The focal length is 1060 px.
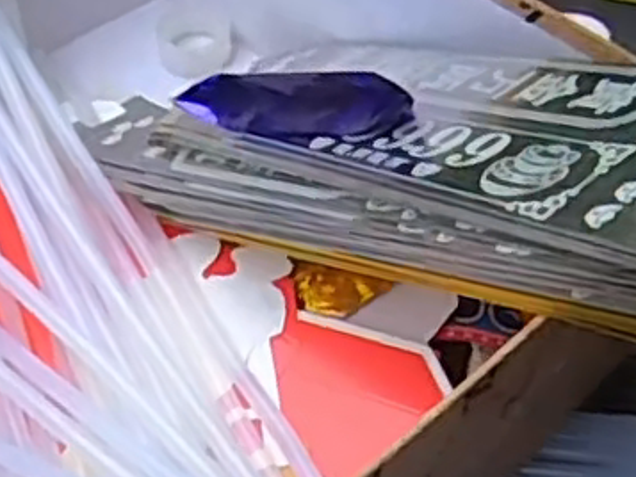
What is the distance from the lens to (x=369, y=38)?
430mm

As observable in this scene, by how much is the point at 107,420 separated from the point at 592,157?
0.175 m

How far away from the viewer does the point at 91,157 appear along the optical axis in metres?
0.426

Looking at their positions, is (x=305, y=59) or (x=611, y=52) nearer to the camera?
(x=611, y=52)

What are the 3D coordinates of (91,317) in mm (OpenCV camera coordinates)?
(-77, 27, 374)

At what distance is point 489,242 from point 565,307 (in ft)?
0.087

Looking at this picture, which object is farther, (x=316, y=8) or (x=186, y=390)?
(x=316, y=8)

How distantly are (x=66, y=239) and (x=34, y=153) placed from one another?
1.73 inches

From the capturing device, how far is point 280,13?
0.473 meters

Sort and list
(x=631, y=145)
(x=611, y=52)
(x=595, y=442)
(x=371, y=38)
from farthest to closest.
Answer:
(x=371, y=38)
(x=595, y=442)
(x=611, y=52)
(x=631, y=145)

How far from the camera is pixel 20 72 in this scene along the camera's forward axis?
0.441m

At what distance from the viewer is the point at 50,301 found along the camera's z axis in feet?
1.235

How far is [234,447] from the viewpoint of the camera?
34.4cm

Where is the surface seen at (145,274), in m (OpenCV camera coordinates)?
(-0.063, 0.013, 0.394)

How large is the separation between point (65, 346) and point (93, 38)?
0.200 meters

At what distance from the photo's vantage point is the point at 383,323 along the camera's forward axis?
36.9 cm

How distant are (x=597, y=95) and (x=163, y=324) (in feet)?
0.559

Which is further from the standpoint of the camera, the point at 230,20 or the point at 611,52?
the point at 230,20

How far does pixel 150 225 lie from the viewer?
0.407 metres

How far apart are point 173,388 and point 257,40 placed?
0.199 m

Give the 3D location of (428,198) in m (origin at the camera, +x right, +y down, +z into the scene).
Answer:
(0.031, -0.011, 0.292)

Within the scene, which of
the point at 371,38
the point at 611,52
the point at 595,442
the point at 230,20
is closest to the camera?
the point at 611,52

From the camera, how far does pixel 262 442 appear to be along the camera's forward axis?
0.350m
